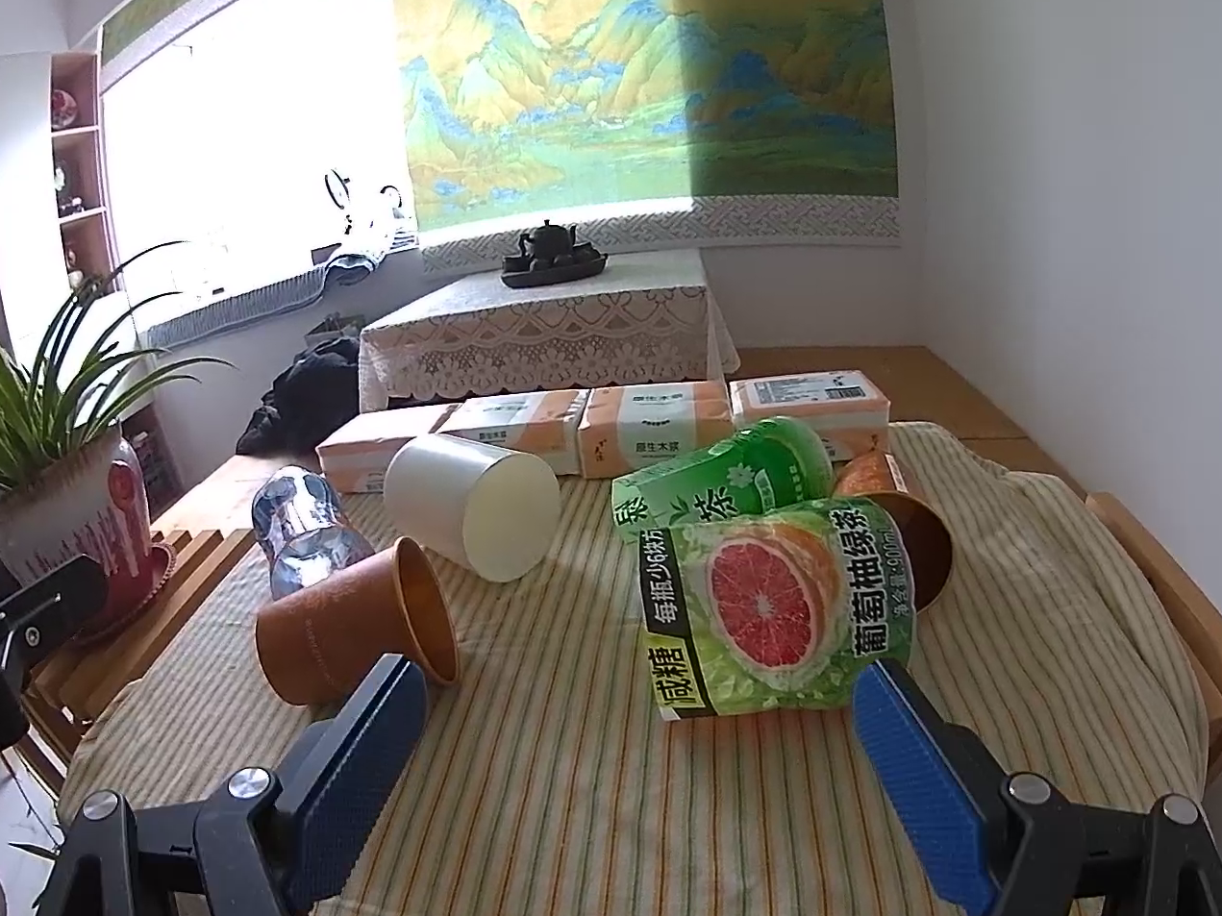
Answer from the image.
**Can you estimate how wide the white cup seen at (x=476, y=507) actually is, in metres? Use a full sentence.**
The white cup seen at (x=476, y=507) is approximately 0.070 m in width.

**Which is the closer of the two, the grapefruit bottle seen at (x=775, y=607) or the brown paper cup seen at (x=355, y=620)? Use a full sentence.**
Of the grapefruit bottle seen at (x=775, y=607) and the brown paper cup seen at (x=355, y=620), the one in front from the camera's view is the grapefruit bottle.

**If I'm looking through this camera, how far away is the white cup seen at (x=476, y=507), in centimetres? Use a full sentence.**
The estimated depth of the white cup seen at (x=476, y=507) from the camera is 30.9 cm.

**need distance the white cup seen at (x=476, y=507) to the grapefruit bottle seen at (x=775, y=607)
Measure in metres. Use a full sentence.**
The 3D distance between the white cup seen at (x=476, y=507) and the grapefruit bottle seen at (x=775, y=607) comes to 0.175 m.

